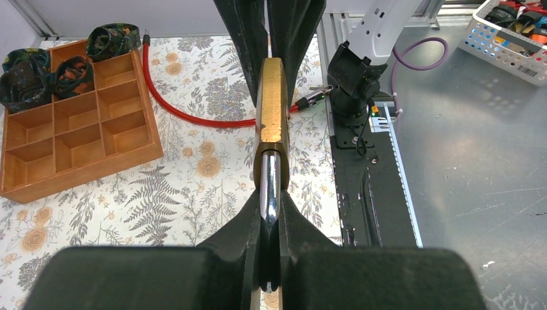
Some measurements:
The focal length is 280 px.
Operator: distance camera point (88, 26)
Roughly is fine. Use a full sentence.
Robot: The z-distance from the camera to point (88, 26) is 741 mm.
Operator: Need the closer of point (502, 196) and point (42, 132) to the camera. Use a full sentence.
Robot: Of point (502, 196) and point (42, 132), nearest the camera position is point (502, 196).
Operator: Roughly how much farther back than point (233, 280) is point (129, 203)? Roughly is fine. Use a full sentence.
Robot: Along the optical axis, point (129, 203) is offset behind point (233, 280) by 445 mm.
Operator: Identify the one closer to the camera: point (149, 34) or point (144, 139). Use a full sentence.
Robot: Point (149, 34) and point (144, 139) differ in depth, and the closer of them is point (144, 139).
